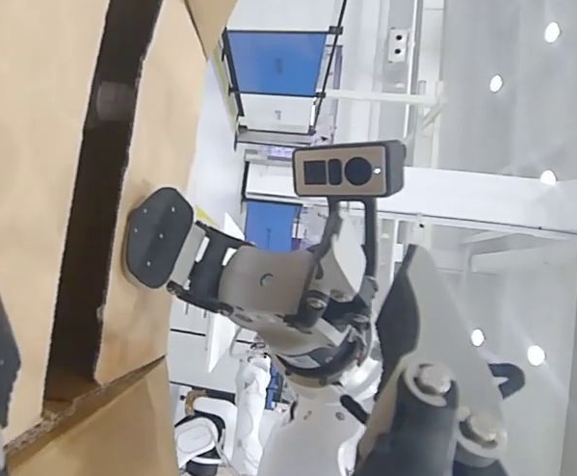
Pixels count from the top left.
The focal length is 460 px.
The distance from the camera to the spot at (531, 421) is 5.79 m.
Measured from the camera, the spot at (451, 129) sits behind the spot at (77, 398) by 5.69 m.
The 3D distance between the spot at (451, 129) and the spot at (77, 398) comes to 6.17 m.
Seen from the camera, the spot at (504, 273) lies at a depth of 6.43 m.
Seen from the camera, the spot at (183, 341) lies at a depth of 3.15 m.
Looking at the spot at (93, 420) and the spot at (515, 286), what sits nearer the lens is the spot at (93, 420).
